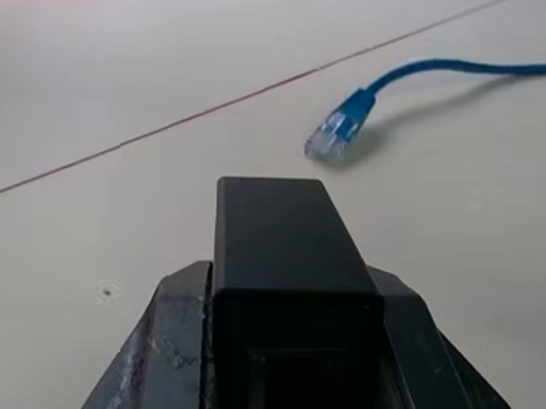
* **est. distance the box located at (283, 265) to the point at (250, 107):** 16.9cm
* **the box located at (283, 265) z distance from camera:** 7.3cm
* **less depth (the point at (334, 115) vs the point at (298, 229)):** The point at (298, 229)
